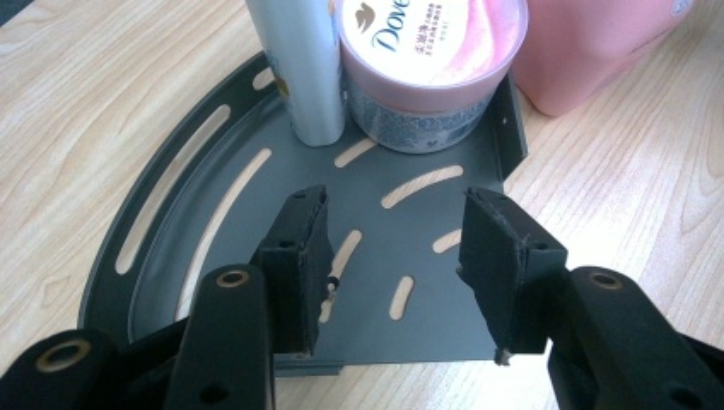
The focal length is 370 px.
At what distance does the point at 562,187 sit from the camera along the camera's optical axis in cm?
22.9

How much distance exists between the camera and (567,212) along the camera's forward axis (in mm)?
224

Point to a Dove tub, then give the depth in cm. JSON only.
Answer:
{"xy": [432, 52], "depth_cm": 17.7}

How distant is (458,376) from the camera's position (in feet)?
0.647

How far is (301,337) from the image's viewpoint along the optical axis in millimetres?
80

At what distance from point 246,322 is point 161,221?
190mm

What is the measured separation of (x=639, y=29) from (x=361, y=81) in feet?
0.437

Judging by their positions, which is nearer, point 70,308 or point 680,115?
point 70,308

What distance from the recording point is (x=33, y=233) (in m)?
0.229

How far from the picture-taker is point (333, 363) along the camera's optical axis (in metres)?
0.199

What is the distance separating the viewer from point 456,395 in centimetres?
19.5

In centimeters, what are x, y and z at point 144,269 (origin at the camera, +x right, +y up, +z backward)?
(-12.7, -3.7, -21.5)

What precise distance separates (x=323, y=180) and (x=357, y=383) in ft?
0.390

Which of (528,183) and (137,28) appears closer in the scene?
(528,183)

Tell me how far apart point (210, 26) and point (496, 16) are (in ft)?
0.679

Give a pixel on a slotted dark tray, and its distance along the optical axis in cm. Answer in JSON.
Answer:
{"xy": [171, 257], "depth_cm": 22.0}

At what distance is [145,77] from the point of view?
10.38 inches

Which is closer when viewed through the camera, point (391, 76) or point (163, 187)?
point (391, 76)

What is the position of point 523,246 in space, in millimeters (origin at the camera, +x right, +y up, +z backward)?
(33, -9, -76)
